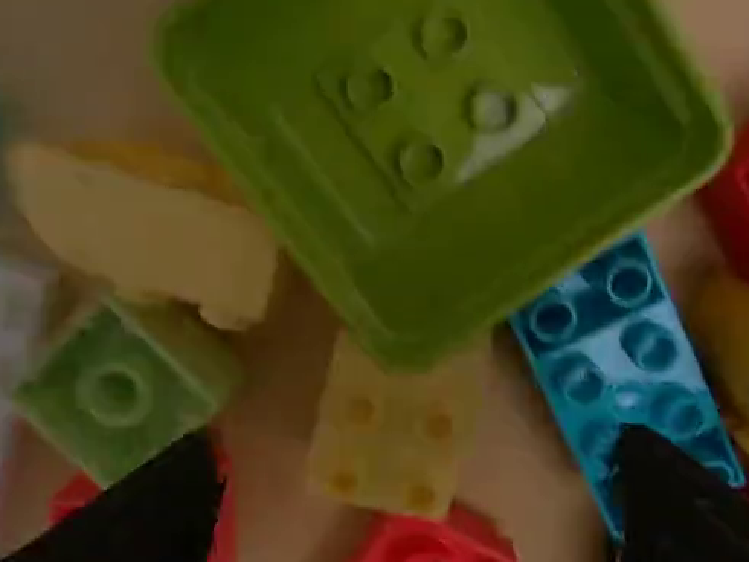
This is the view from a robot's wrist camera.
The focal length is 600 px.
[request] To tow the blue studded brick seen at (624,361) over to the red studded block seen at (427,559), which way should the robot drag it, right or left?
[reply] Left.
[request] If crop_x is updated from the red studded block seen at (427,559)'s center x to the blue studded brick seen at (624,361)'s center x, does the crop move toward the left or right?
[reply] Right.
